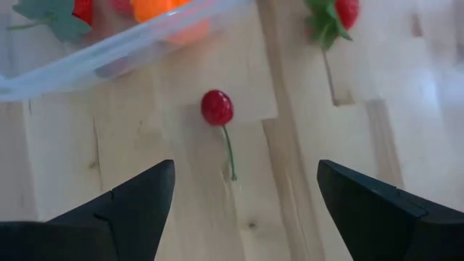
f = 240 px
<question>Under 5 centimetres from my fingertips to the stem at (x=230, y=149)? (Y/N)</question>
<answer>N</answer>
